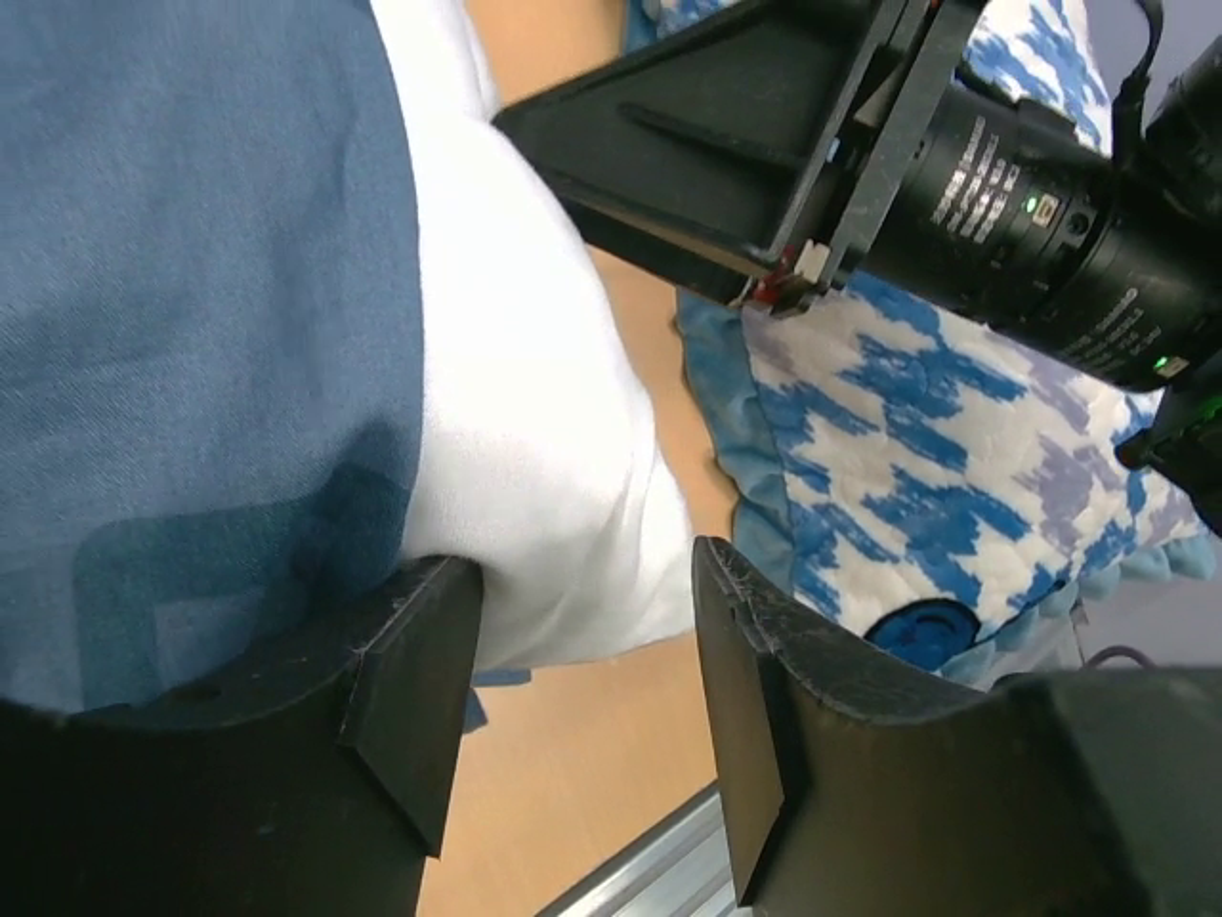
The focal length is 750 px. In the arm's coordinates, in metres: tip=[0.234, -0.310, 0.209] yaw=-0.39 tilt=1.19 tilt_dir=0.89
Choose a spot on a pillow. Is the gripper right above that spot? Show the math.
Pillow: pixel (526, 423)
Where the gripper would land: (580, 551)
Offset right in the picture ≈ -0.019 m
Offset up in the picture ≈ 0.022 m
Picture right, in the arm's axes = (cos(yaw), sin(yaw)) = (cos(-0.39), sin(-0.39)) = (0.925, -0.380)
Picture up, in the arm's axes = (-sin(yaw), cos(yaw)) = (0.380, 0.925)
Move = offset right * picture right + offset up * picture up = -0.019 * (0.925, -0.380) + 0.022 * (0.380, 0.925) = (-0.009, 0.028) m
Target = tip + move = (0.234, -0.310) + (-0.009, 0.028) = (0.225, -0.282) m
Distance to move = sqrt((-0.009)^2 + 0.028^2) = 0.029 m
Lined up (within 0.02 m)? 0.029 >= 0.02, so no
